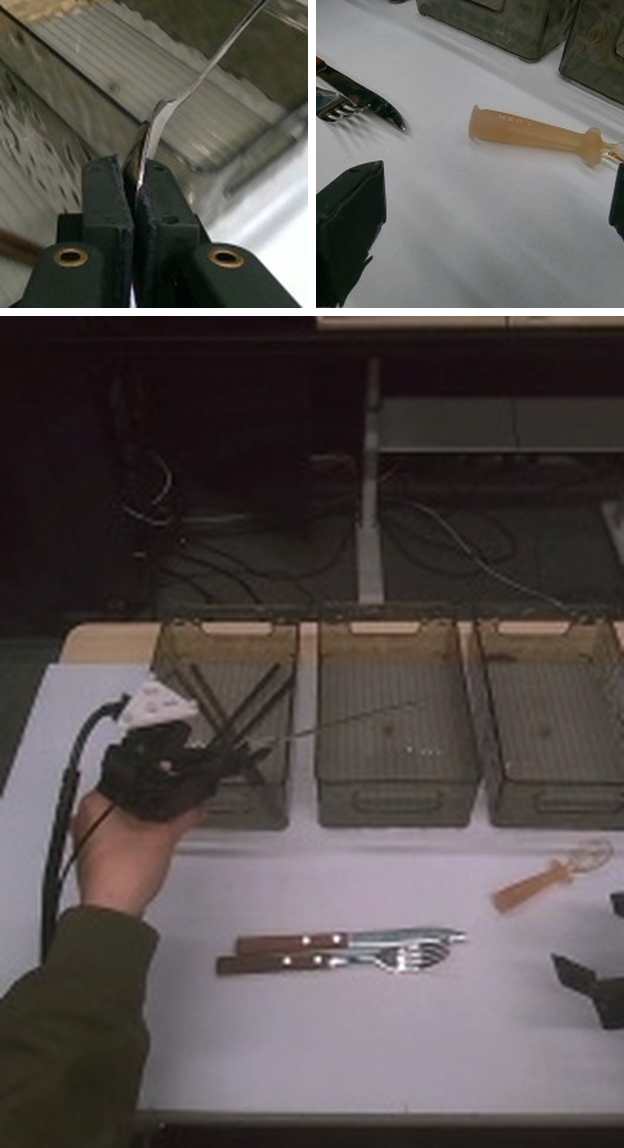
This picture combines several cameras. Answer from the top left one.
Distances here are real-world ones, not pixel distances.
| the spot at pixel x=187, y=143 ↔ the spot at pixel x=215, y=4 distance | 11.6 cm |
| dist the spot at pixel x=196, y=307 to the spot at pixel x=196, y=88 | 28.1 cm |
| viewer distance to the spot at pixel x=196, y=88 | 34.0 cm |
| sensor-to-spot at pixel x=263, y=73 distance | 33.3 cm |
